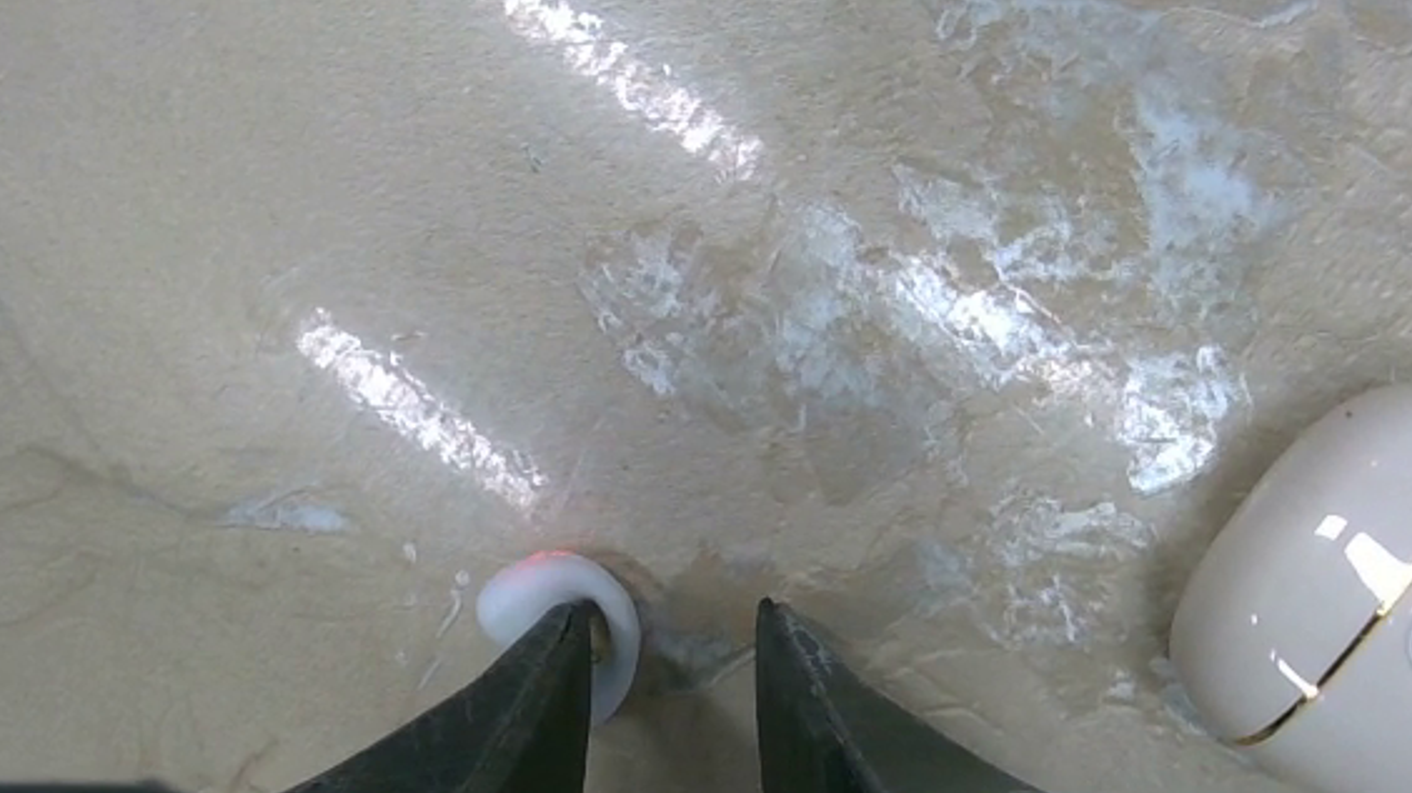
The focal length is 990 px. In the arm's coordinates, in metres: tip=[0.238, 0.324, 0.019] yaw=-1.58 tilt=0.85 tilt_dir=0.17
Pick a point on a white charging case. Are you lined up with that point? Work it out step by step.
White charging case: pixel (1315, 626)
Going straight down, the gripper lands at: (676, 616)
Offset right in the picture ≈ 0.083 m
Offset up in the picture ≈ 0.005 m
Picture right, in the arm's axes = (cos(yaw), sin(yaw)) = (cos(-1.58), sin(-1.58)) = (-0.009, -1.000)
Picture up, in the arm's axes = (-sin(yaw), cos(yaw)) = (1.000, -0.009)
Move = offset right · picture right + offset up · picture up = 0.083 · (-0.009, -1.000) + 0.005 · (1.000, -0.009) = (0.004, -0.083) m
Goal = tip + move = (0.238, 0.324) + (0.004, -0.083) = (0.242, 0.241) m
Distance to move = √(0.004² + (-0.083)²) = 0.083 m
Lined up (within 0.02 m)? 0.083 ≥ 0.02, so no
